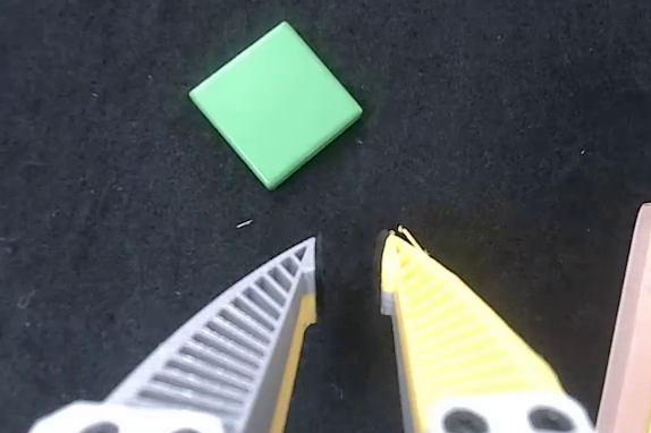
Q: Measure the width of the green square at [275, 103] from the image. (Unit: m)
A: 0.034
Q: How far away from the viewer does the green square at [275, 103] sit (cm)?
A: 13.9
